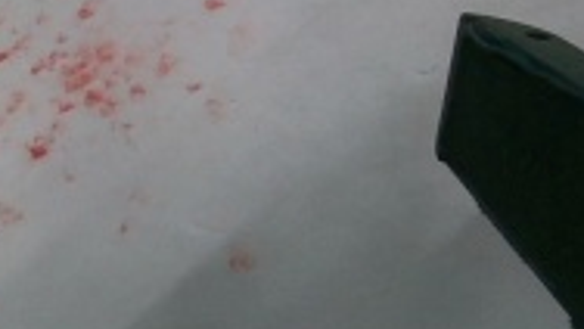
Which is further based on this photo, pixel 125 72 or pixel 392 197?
pixel 125 72

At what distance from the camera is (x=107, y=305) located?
0.125 m

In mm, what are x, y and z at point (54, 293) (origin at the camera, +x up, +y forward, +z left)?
(-25, 128, 46)

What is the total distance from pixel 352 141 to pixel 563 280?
0.049 meters

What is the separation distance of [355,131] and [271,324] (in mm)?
38

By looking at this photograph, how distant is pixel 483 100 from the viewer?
9.7cm

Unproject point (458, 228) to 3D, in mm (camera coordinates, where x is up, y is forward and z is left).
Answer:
(-10, 119, -26)

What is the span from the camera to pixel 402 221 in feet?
0.399

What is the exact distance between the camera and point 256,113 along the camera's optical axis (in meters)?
0.135

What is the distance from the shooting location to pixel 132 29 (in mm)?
149

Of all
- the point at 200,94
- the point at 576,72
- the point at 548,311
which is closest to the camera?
the point at 576,72

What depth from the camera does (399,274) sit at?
0.118 metres

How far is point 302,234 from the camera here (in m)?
0.124

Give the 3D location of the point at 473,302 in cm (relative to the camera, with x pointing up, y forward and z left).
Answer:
(-2.1, 11.5, -2.7)

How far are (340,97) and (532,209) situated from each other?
0.050m

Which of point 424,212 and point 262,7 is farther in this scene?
point 262,7

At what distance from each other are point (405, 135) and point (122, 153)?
5.6cm

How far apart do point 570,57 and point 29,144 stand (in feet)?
0.348

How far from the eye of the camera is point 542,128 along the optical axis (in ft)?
0.286

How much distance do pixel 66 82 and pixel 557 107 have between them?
0.338 feet

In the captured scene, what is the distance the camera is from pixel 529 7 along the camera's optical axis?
0.132 metres

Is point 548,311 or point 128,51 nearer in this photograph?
point 548,311

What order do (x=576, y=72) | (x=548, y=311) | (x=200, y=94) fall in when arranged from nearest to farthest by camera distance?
(x=576, y=72) → (x=548, y=311) → (x=200, y=94)
